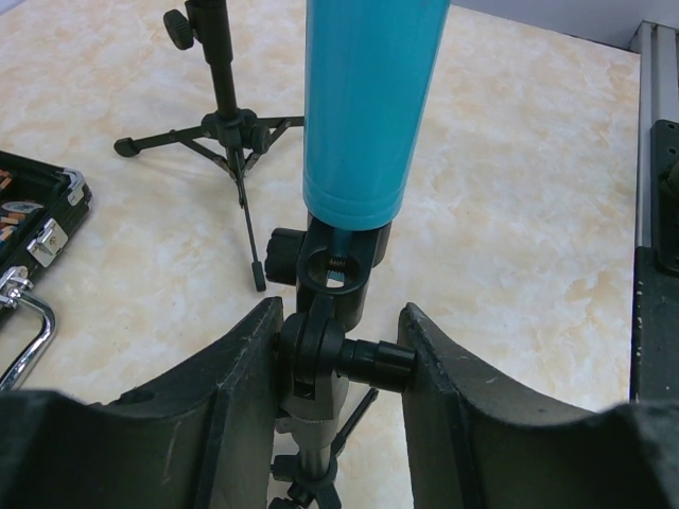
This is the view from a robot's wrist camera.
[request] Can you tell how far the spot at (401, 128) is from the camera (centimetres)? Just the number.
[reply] 11.6
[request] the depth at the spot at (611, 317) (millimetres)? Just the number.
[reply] 348
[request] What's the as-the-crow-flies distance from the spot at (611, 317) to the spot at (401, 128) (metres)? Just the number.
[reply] 0.312
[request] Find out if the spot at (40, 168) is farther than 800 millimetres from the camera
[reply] No.
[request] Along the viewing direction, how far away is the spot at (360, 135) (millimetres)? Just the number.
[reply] 115
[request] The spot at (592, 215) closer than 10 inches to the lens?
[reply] No.
